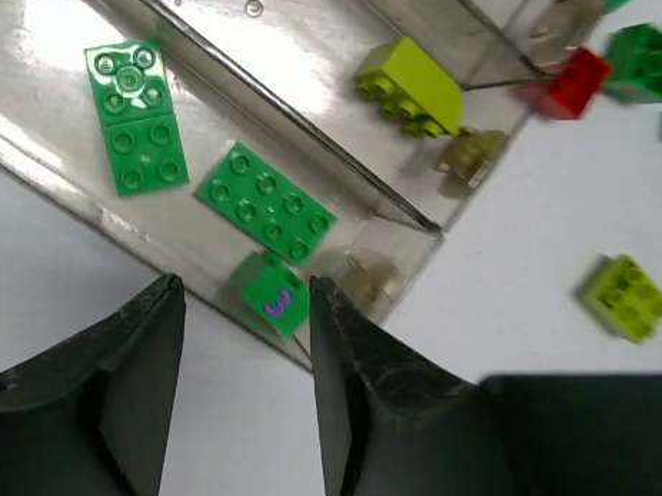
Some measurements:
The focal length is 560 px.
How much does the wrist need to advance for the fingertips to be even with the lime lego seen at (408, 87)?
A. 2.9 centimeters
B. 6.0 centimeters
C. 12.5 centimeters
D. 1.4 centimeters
C
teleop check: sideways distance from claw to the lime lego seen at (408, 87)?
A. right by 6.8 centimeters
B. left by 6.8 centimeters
A
